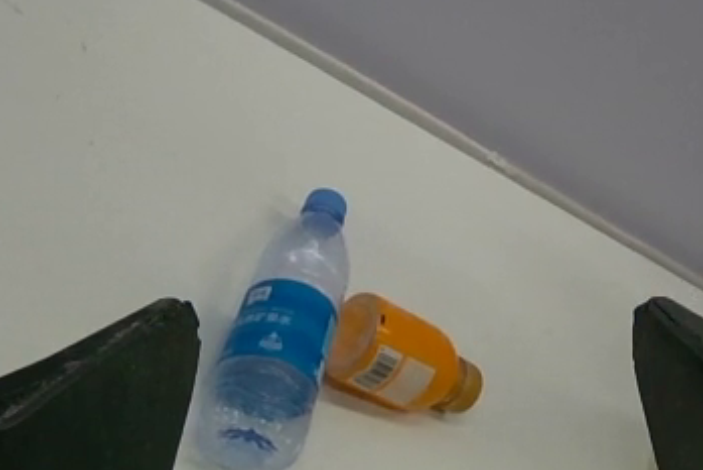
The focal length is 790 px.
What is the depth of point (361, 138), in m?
0.740
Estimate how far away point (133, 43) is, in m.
0.625
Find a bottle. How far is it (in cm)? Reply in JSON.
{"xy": [264, 386], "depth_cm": 44.6}
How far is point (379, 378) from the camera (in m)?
0.522
